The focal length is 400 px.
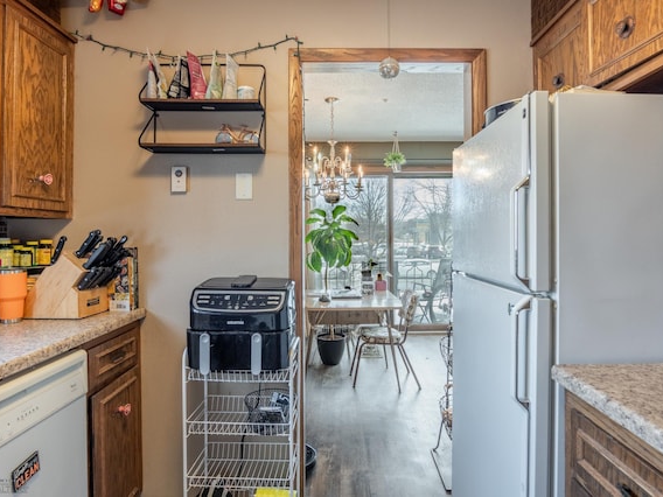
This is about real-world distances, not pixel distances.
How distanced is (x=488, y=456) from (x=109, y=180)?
1.97 m

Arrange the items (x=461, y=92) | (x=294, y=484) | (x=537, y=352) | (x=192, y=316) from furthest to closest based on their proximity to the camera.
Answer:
(x=461, y=92) → (x=294, y=484) → (x=192, y=316) → (x=537, y=352)

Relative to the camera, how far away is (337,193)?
389 cm

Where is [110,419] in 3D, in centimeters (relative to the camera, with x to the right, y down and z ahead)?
(-88, 68, 159)

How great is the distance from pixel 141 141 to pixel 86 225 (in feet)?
1.57

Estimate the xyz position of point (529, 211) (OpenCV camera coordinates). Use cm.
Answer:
(54, -10, 109)

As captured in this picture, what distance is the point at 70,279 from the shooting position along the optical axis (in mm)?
1605

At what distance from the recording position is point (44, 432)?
121cm

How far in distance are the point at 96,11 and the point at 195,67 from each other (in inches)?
22.6

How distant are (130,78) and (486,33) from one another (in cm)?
170

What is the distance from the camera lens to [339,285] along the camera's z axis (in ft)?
17.5

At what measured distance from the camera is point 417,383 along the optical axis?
3.46 m

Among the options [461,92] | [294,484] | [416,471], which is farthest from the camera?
[461,92]

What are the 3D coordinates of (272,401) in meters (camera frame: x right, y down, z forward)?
(-0.26, 0.69, 1.79)

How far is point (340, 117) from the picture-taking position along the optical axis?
4.28 m

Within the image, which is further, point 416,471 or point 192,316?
point 416,471

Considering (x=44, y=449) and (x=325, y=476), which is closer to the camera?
(x=44, y=449)

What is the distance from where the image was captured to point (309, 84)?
3.34 metres

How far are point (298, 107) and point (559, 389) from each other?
5.05 ft

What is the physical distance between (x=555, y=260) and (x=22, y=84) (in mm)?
2012

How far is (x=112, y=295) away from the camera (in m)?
1.82

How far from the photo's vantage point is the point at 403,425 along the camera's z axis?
2.72m

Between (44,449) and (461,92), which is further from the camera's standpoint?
(461,92)
